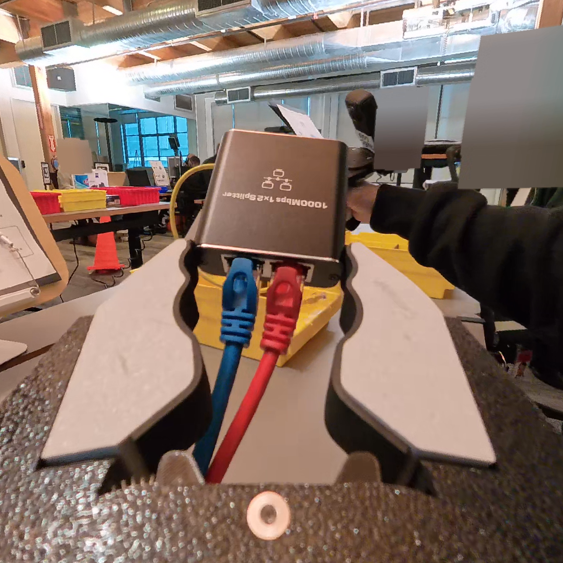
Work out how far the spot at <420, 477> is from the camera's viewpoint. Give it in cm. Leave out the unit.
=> 6.3
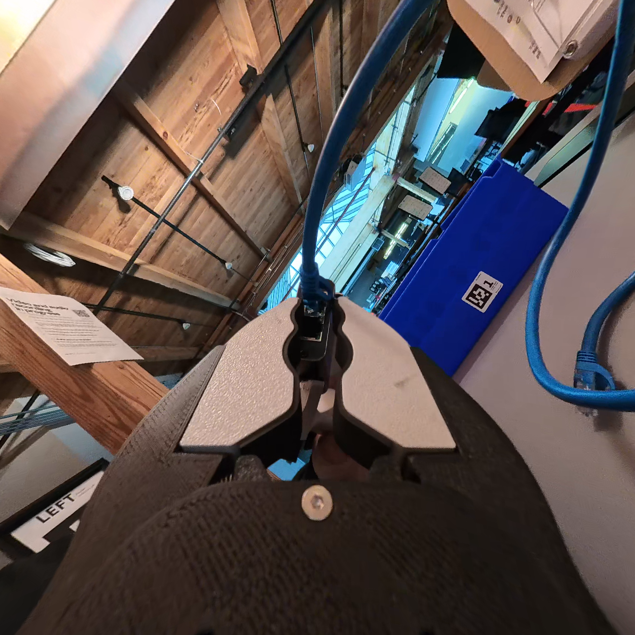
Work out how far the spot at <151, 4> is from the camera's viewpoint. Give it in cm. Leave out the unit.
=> 122.4
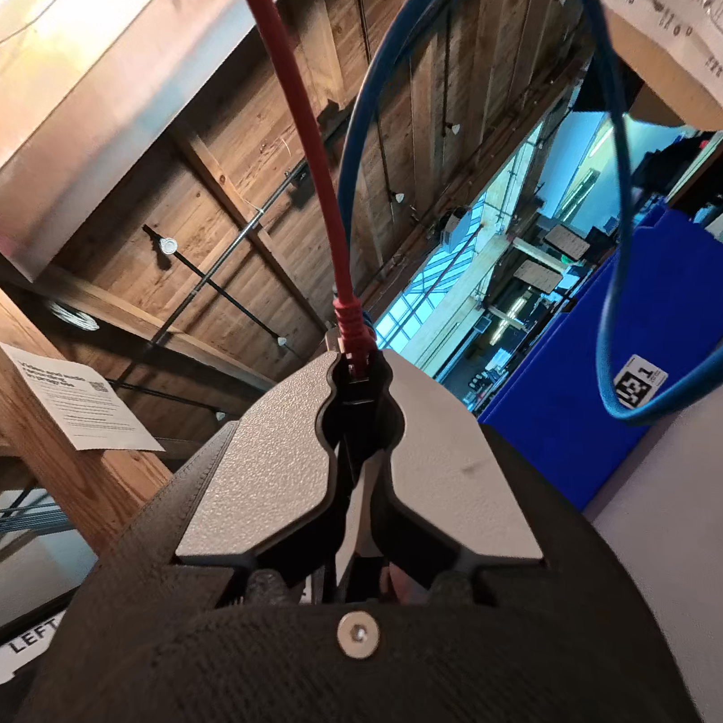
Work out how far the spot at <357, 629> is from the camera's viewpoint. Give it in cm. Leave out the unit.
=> 5.0
